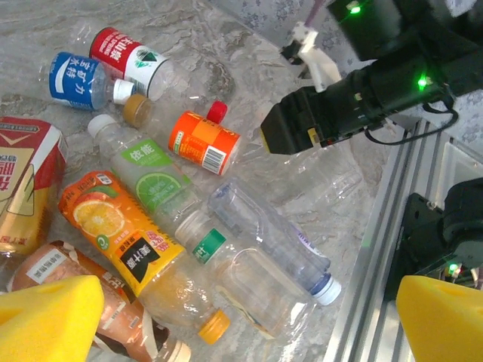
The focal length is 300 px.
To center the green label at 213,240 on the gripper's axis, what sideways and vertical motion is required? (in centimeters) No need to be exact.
To center the green label at 213,240 on the tool axis, the gripper moves 4 cm to the left and 12 cm down.

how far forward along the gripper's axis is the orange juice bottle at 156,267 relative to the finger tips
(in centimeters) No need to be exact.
Ignoring sideways offset, the orange juice bottle at 156,267 is ahead of the fingertips along the gripper's axis by 14 cm.

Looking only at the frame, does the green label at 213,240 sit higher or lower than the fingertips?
The green label at 213,240 is higher in the frame.

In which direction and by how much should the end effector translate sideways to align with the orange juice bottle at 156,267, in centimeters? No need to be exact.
To line the gripper up with the orange juice bottle at 156,267, it needs to move 8 cm to the left.

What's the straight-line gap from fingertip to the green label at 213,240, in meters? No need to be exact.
The gap between the jaw tips and the green label at 213,240 is about 0.22 m.

